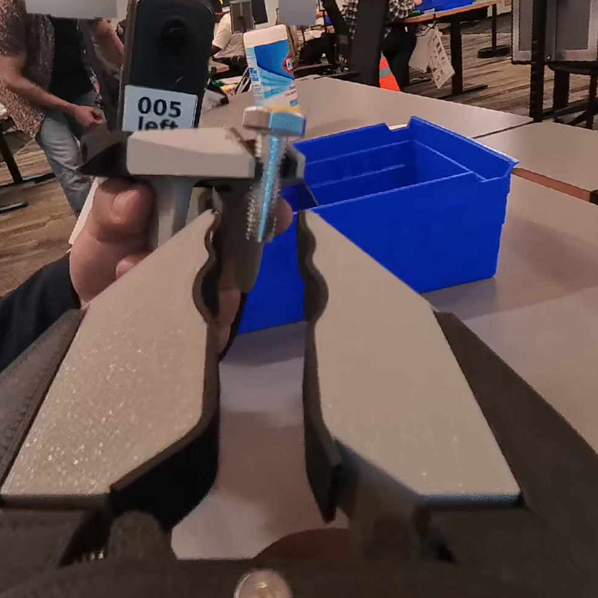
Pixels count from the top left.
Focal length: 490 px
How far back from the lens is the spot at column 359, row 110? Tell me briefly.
Close to 44.0 in.
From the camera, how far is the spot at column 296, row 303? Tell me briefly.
Around 15.9 in.
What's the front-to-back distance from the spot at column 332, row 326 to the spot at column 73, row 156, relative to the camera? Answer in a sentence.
It's 72.5 in deeper.
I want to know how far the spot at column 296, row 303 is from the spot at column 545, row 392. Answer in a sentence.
They're about 7.2 in apart.
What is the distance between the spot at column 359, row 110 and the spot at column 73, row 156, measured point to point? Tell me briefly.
53.7 in
